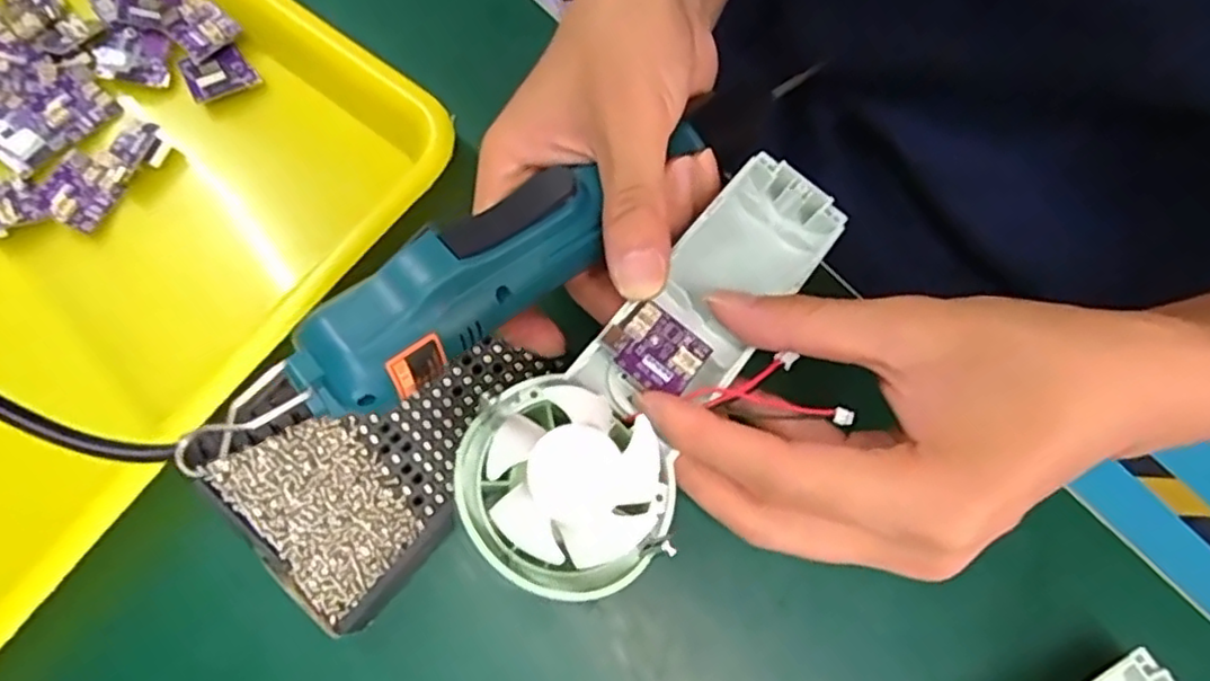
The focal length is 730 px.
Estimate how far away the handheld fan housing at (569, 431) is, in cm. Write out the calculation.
Endpoints: (478, 551), (846, 215)
True size: about 16.0 cm
Size in the image = sqrt((846 - 478)^2 + (551 - 215)^2) = 498 px
Depth = focal length * true size / size in the image = 730 * 16.0 / 498 = 23.5 cm
